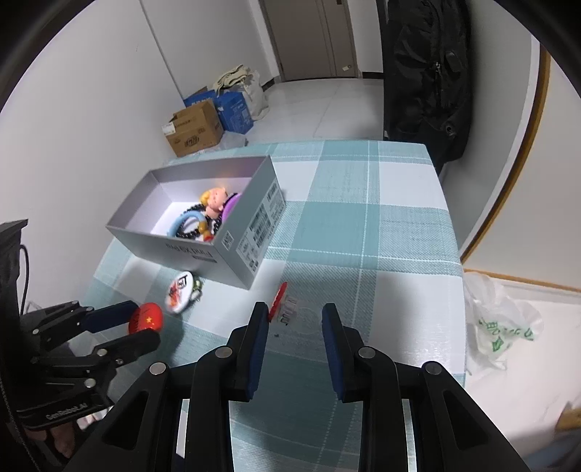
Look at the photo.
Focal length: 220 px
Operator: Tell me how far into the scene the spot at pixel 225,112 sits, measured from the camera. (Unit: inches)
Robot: 41.2 inches
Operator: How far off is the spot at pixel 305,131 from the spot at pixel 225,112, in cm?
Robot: 47.7 centimetres
